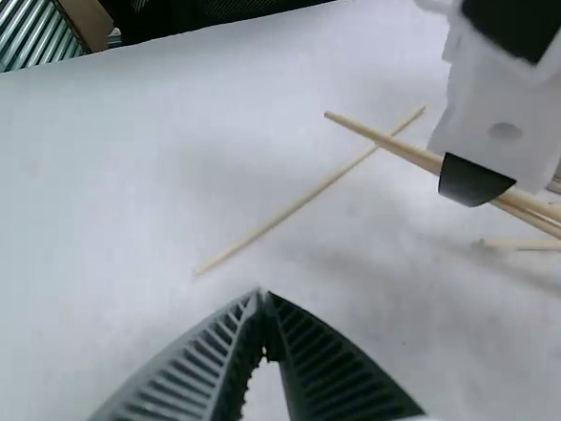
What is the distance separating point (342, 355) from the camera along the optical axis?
101 mm

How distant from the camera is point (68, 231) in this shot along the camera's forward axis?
300 mm

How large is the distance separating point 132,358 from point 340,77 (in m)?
0.249

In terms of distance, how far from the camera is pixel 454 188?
15.2cm

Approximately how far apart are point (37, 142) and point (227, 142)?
173mm

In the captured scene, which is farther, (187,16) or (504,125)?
(187,16)

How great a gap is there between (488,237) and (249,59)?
253 millimetres

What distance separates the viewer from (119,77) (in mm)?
408

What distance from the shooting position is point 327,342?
4.17 inches

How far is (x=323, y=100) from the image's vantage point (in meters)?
0.329

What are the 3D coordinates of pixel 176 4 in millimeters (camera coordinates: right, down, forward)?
(-145, -286, 608)

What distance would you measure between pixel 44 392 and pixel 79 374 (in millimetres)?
20

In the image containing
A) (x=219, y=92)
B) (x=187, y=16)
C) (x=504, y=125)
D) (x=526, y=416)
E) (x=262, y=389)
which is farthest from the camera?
(x=187, y=16)

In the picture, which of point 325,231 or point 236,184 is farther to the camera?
point 236,184

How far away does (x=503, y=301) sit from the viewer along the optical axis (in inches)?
8.27

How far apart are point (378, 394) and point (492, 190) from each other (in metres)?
0.087

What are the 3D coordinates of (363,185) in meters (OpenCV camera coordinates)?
(0.053, -0.016, 0.271)

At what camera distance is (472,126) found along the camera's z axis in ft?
0.417

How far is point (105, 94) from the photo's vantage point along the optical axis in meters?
0.396

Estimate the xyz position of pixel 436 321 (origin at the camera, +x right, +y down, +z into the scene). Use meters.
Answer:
(0.077, 0.055, 0.211)

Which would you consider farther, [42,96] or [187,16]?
[187,16]

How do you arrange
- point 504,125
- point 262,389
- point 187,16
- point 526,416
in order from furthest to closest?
point 187,16
point 262,389
point 526,416
point 504,125
